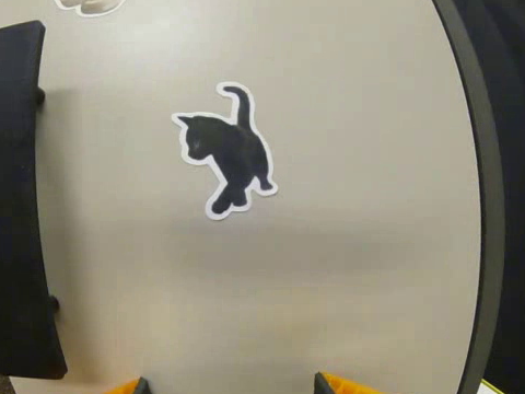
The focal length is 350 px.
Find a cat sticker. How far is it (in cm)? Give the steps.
Location: (224, 143)
Endpoints: (186, 162), (263, 137)
Apparent span = sqrt((263 - 186)^2 + (162 - 137)^2) = 81 px
True span ≈ 3.2 cm
Depth = focal length * true span / apparent span = 350 * 3.2 / 81 = 13.8 cm
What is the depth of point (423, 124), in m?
0.138
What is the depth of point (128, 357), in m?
0.133
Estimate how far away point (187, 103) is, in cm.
13.0
